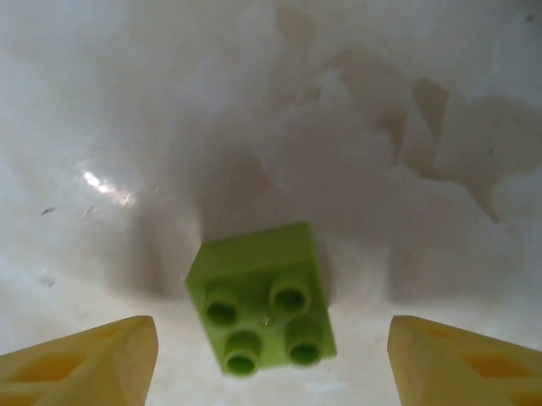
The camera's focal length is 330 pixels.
What distance separates the small brick at 263,296 from the camera (inches)? Answer: 3.1
how wide the small brick at 263,296 is (inches)? Answer: 1.2
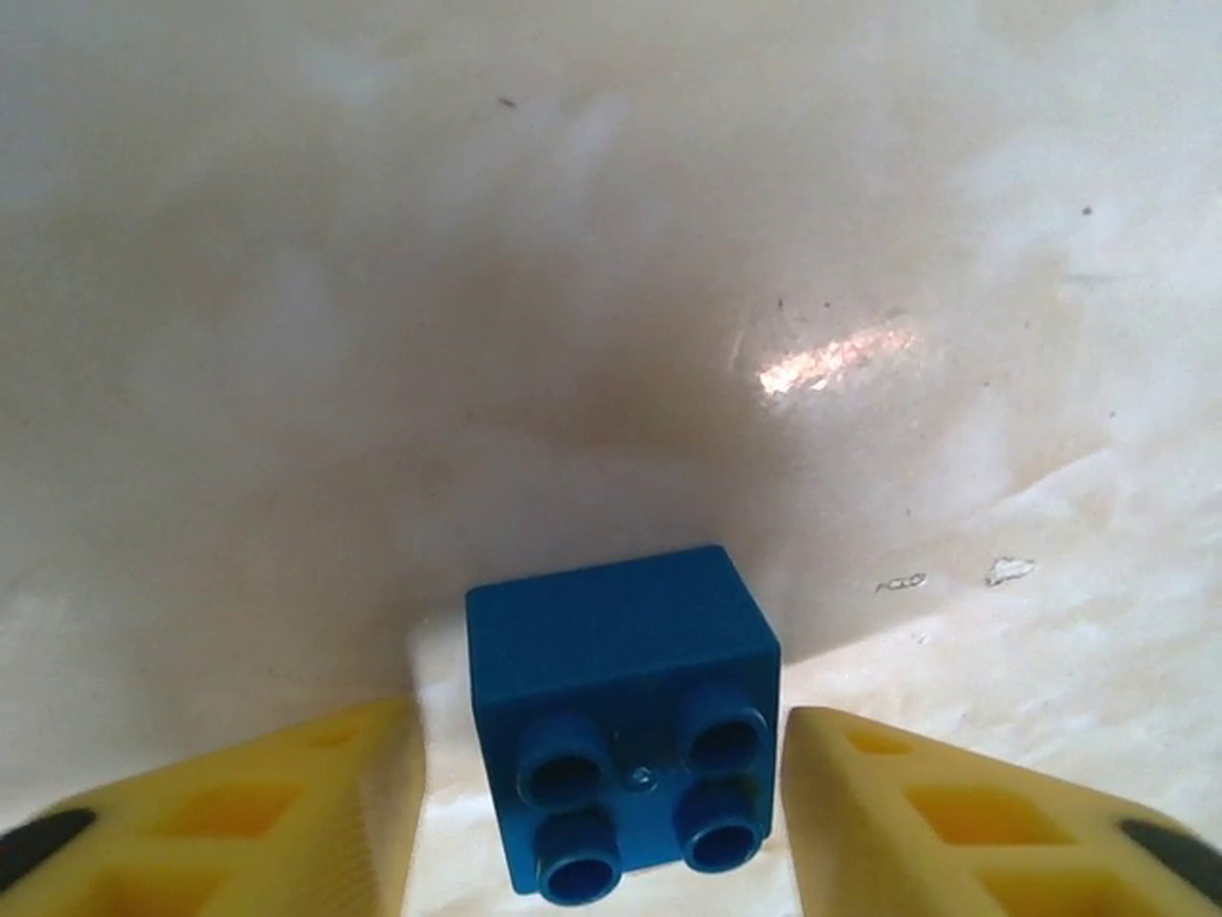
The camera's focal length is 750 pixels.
What distance separates the blue lego at 621,660 from the camera (inches)? Answer: 3.0
how wide the blue lego at 621,660 is (inches)? Answer: 1.2
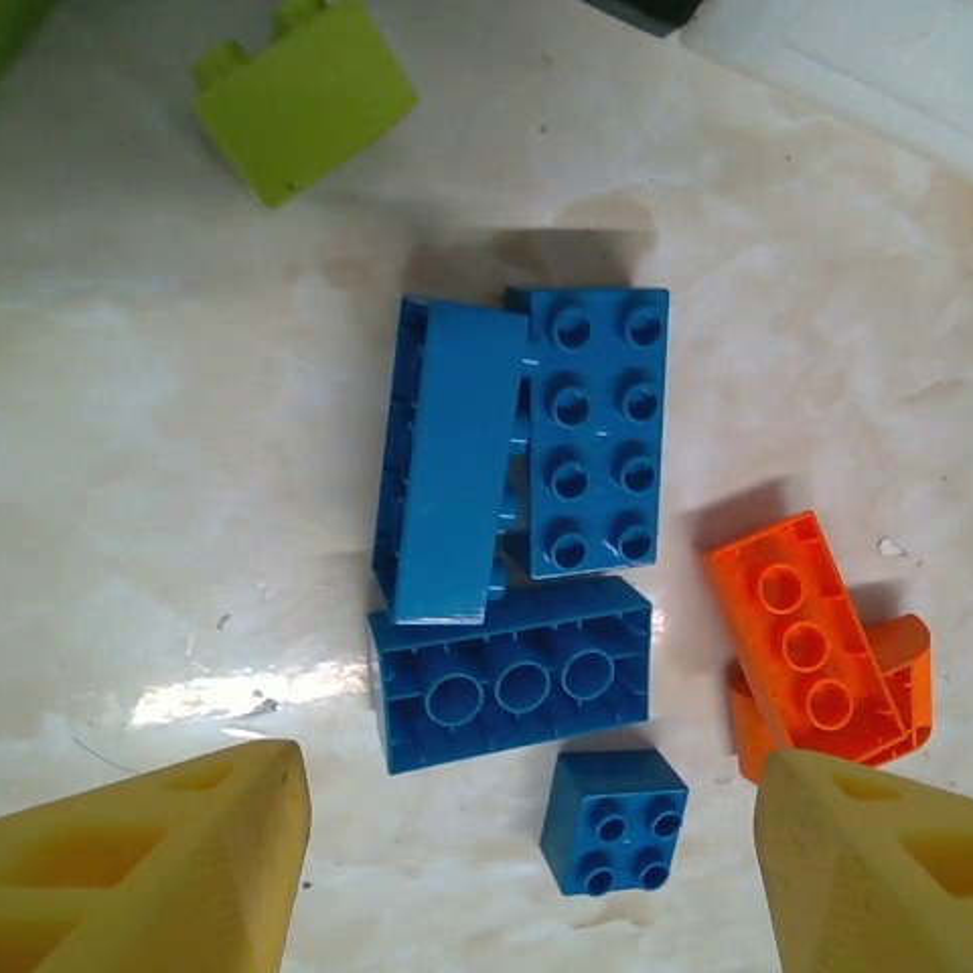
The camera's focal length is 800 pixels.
What distance separates the small blue brick at 615,819 from the camera (inches)? Answer: 8.1
how wide the small blue brick at 615,819 is (inches)? Answer: 1.5
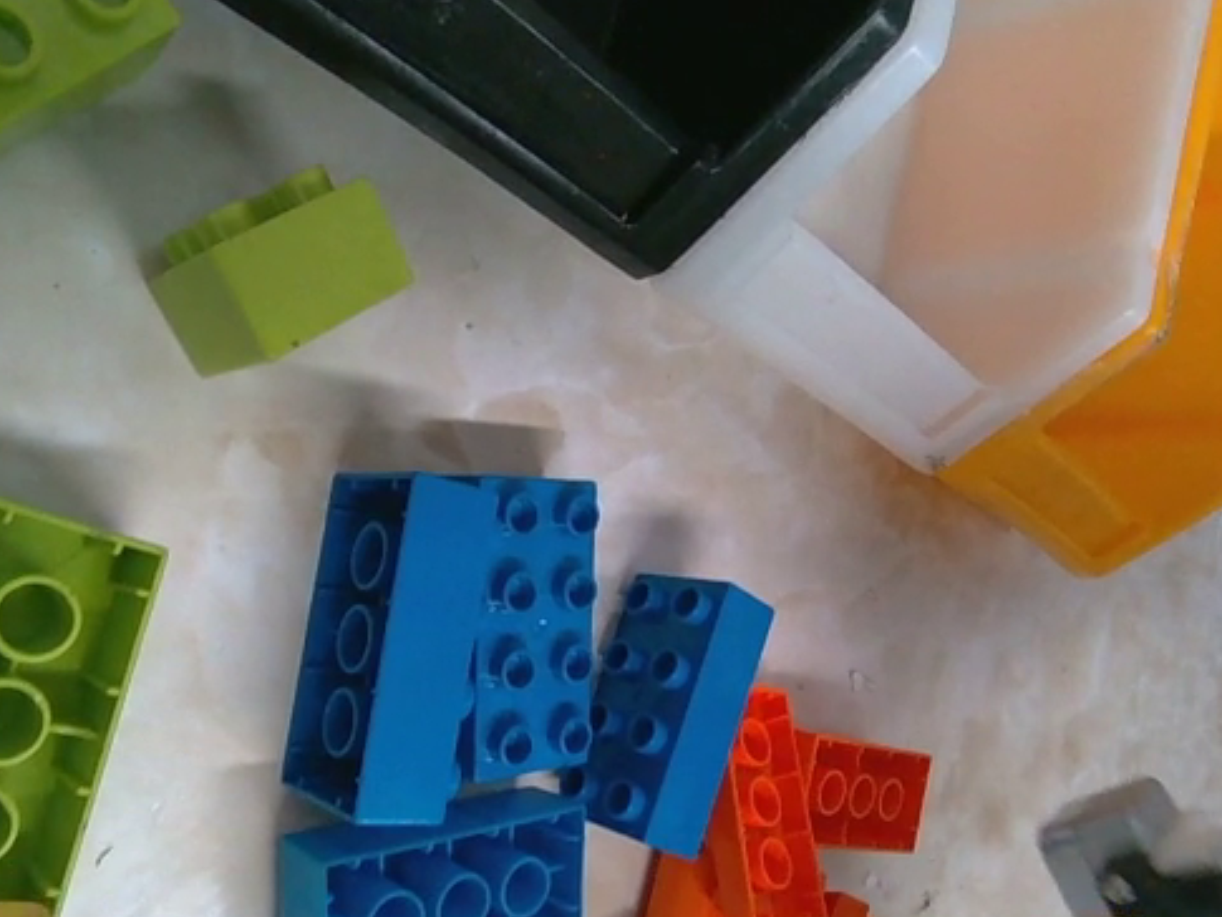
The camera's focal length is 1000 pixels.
What distance separates the blue bricks at 437,646 from the camera (inches)? Answer: 7.2
